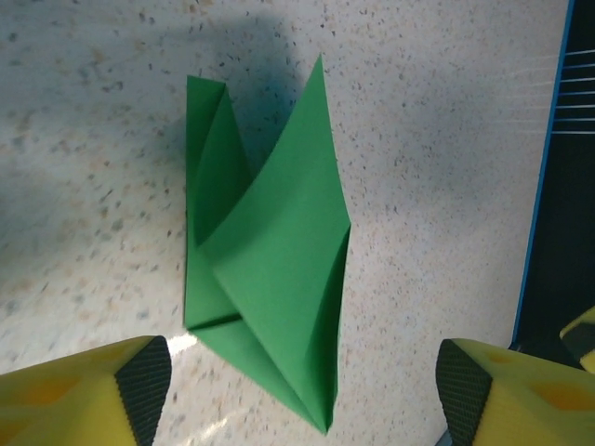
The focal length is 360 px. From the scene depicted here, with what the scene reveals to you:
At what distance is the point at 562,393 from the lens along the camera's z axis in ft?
0.22

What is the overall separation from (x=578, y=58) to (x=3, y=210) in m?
0.69

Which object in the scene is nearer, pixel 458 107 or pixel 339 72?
pixel 339 72

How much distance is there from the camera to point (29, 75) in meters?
0.10

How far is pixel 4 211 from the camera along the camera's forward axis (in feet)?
0.32

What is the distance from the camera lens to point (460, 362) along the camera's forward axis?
80mm

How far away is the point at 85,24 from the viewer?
104 mm

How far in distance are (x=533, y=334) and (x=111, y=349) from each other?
2.382 feet

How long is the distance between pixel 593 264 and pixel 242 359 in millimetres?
610

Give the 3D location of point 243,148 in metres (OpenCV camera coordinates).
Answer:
(-0.023, -0.031, 0.150)

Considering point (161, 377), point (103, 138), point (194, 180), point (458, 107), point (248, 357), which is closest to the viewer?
point (161, 377)

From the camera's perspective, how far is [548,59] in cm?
44.0

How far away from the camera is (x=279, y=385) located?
0.19 m

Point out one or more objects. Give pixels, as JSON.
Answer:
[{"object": "paper", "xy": [270, 269]}]

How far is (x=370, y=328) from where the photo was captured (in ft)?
0.83

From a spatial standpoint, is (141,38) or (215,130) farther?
(215,130)

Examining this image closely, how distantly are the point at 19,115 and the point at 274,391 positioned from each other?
16.2 cm

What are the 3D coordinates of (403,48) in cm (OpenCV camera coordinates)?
(6.5, -10.6, 21.9)
